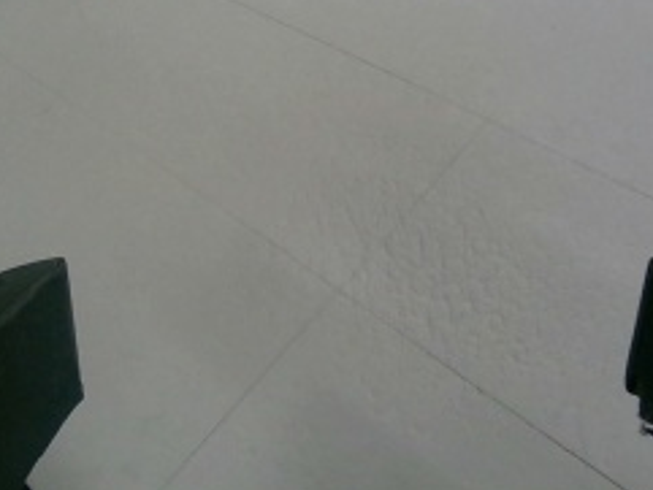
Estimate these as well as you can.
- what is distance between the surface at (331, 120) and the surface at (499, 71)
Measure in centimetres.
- about 7.2 centimeters
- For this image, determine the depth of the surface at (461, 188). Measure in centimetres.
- about 21.8 centimeters
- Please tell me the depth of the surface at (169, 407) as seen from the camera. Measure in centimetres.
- about 18.5 centimeters
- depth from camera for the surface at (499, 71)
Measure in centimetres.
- about 24.6 centimeters
